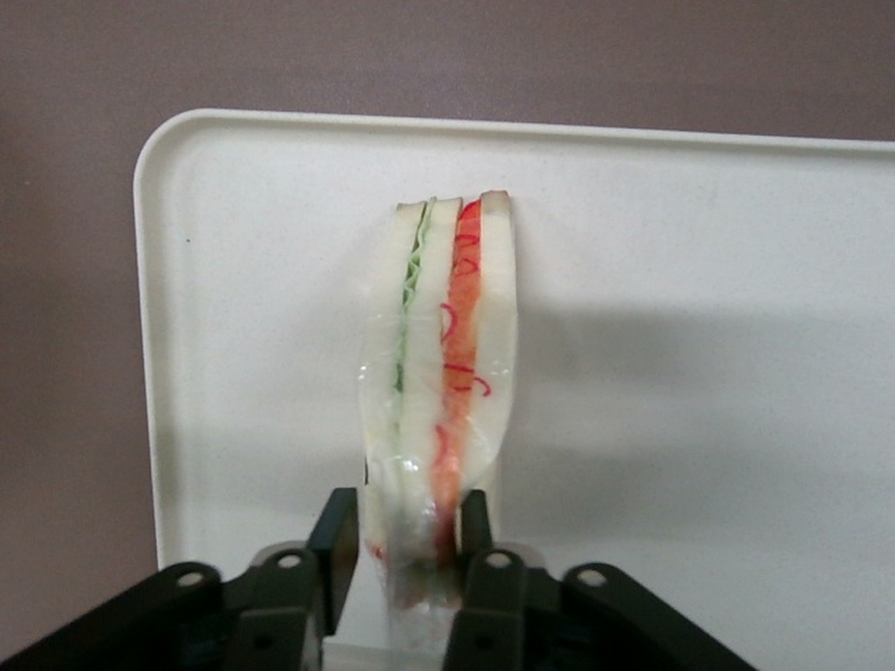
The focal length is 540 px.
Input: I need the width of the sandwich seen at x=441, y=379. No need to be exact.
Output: 45 mm.
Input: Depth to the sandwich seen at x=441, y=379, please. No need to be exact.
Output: 158 mm.
